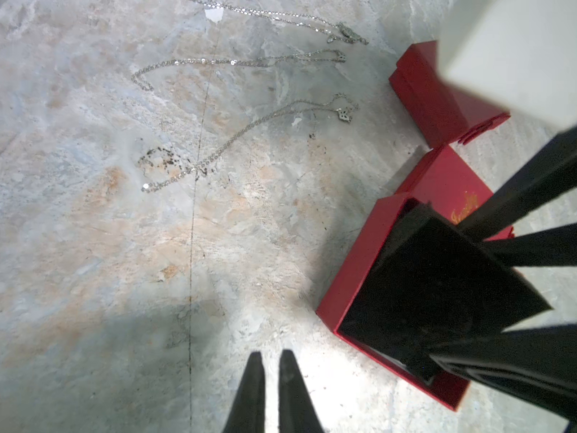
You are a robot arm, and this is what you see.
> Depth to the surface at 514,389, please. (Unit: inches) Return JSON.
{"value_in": 4.1}
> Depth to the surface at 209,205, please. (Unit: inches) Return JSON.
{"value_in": 6.0}
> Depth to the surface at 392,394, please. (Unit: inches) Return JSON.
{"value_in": 6.2}
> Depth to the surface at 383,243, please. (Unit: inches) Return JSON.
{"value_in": 5.5}
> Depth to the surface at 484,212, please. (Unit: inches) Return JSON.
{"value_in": 4.9}
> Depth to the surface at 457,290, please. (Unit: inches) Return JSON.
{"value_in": 5.0}
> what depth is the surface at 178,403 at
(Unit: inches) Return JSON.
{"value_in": 4.6}
